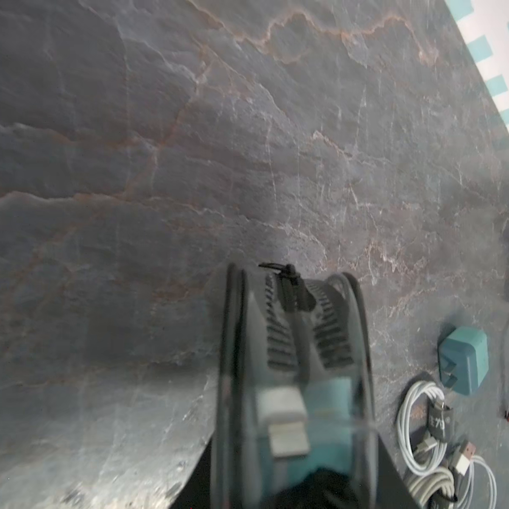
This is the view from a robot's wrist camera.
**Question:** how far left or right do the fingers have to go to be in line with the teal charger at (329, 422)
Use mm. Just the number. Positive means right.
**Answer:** +7

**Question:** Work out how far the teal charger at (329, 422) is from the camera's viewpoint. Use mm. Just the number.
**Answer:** 54

